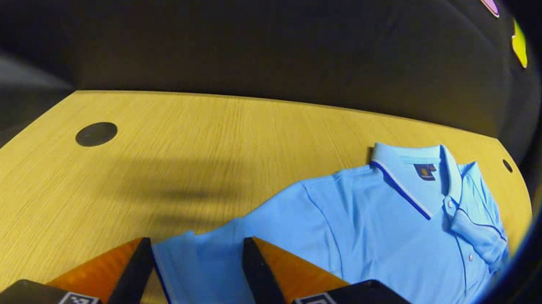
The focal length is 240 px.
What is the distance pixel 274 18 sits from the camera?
0.217 meters

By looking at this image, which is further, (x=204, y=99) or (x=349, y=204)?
(x=204, y=99)

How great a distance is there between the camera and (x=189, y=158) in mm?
218

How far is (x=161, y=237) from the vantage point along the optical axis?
5.88 inches

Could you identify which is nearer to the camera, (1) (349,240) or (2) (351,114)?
(1) (349,240)

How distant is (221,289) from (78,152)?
0.705ft

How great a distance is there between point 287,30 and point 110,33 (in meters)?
0.215

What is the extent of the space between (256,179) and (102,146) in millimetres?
171

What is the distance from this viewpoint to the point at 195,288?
0.121 m

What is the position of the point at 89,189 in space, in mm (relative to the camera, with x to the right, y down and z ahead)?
(-159, 41, 159)

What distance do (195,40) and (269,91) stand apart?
13.2cm

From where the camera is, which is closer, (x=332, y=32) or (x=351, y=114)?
(x=332, y=32)

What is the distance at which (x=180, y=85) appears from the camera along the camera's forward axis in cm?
29.9

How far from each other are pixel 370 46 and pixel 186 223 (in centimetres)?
30.2

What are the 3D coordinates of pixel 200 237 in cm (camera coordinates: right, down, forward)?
(-4.8, 7.3, 15.5)

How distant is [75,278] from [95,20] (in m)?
0.301

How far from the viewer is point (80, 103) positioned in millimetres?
253

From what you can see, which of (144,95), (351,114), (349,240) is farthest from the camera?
(351,114)

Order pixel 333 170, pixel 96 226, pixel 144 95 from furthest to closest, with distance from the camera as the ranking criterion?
pixel 144 95 → pixel 333 170 → pixel 96 226

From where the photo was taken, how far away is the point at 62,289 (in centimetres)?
4.8

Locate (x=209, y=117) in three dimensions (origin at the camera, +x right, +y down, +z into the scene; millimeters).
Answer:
(-75, -48, 276)

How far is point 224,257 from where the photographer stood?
146 millimetres

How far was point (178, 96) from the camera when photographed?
30.1cm
